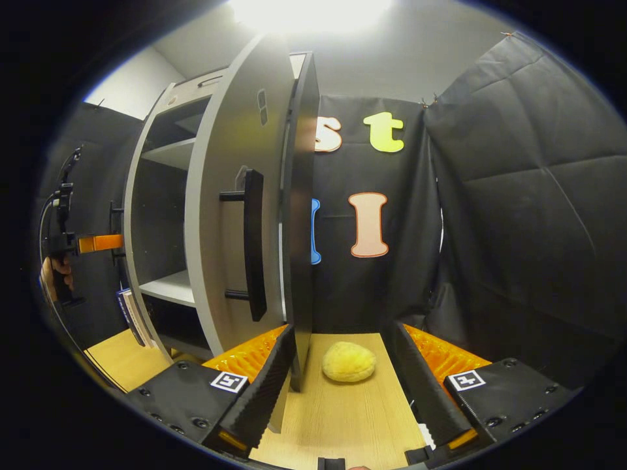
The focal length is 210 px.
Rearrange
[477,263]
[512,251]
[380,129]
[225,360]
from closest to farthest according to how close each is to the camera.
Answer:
[225,360], [512,251], [477,263], [380,129]

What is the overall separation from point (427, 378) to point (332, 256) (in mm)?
640

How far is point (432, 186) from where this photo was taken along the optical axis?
65.1 centimetres

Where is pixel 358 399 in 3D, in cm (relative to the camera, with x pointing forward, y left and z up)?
(28.3, -7.1, -36.4)

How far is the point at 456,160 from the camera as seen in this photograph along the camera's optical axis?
0.506 metres

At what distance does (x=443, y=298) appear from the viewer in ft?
2.037

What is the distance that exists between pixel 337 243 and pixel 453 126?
61.2 centimetres

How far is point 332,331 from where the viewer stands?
722mm

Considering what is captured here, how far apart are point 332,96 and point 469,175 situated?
653 millimetres

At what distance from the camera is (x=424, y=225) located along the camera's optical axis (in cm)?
66.4

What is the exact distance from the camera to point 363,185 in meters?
0.686

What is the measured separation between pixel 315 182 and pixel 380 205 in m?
0.238

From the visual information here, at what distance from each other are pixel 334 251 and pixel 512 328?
2.015 ft

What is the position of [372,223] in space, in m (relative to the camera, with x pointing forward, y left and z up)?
(0.688, -0.199, 0.045)

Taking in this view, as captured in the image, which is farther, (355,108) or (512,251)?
(355,108)

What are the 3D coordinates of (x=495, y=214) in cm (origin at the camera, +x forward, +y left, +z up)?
(37.7, -44.9, 6.4)

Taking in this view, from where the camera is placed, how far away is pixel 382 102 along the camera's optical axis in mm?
679

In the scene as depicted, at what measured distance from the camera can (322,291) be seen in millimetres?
715

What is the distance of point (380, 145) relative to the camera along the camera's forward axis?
0.677 metres

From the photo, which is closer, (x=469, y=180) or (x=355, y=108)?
(x=469, y=180)

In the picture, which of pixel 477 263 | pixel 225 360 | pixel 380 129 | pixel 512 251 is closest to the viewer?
pixel 225 360

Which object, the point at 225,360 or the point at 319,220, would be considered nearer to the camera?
the point at 225,360

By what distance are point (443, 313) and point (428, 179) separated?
561mm
